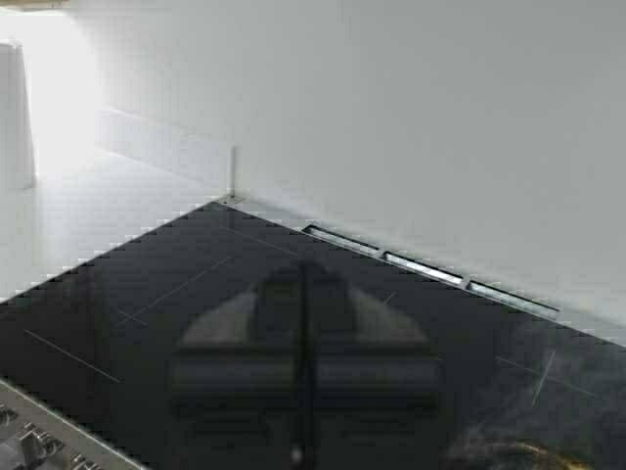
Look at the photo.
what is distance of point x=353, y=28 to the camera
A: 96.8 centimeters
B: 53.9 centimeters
A
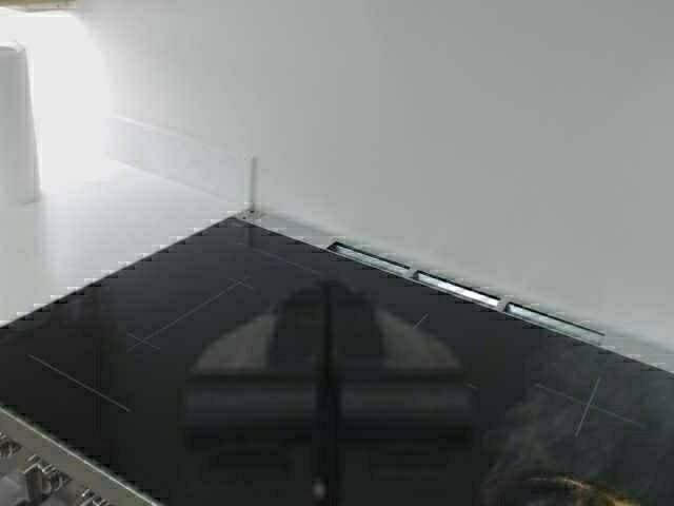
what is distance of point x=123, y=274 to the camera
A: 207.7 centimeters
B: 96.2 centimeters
B
